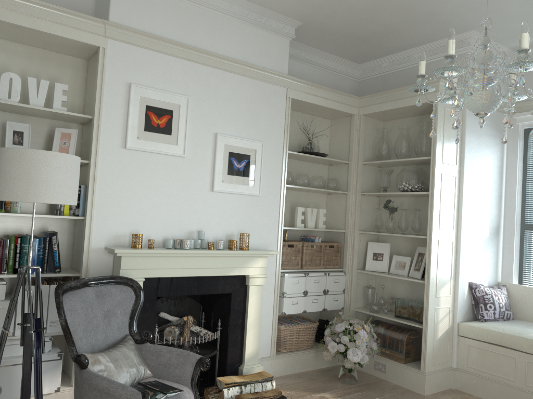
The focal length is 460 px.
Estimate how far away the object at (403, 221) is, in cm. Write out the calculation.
Opposite edges: (403, 209), (403, 233)
Real size ~ 24.4 cm
Apparent size = 233 - 209 = 24 px
Depth = focal length * real size / apparent size = 460 * 24.4 / 24 = 467.7 cm
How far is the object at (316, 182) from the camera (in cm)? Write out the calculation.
Opposite edges: (310, 182), (325, 182)
Real size ~ 16.5 cm
Apparent size = 325 - 310 = 15 px
Depth = focal length * real size / apparent size = 460 * 16.5 / 15 = 506.0 cm
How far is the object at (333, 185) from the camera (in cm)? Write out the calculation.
Opposite edges: (326, 185), (339, 185)
Real size ~ 14.1 cm
Apparent size = 339 - 326 = 13 px
Depth = focal length * real size / apparent size = 460 * 14.1 / 13 = 498.9 cm
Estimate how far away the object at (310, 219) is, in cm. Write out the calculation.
Opposite edges: (295, 218), (325, 218)
Real size ~ 31.7 cm
Apparent size = 325 - 295 = 30 px
Depth = focal length * real size / apparent size = 460 * 31.7 / 30 = 486.1 cm
